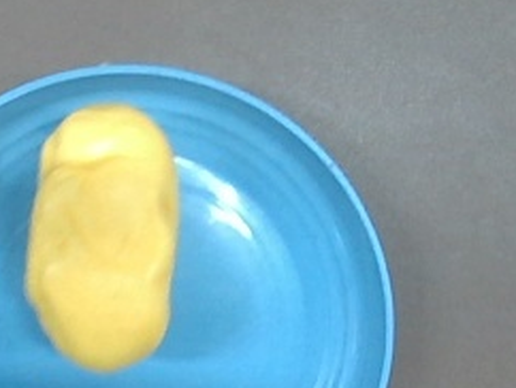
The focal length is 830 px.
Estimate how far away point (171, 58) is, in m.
0.316
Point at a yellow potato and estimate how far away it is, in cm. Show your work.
Location: (105, 209)
Endpoints: (90, 368), (115, 105)
Size in pixels = √((115 − 90)² + (368 − 105)²) = 264 px
Physical size ≈ 8.9 cm
Distance from the camera = focal length × physical size ÷ size in pixels = 830 × 8.9 ÷ 264 = 28.0 cm
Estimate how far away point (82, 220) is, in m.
0.267
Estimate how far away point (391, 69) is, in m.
0.317
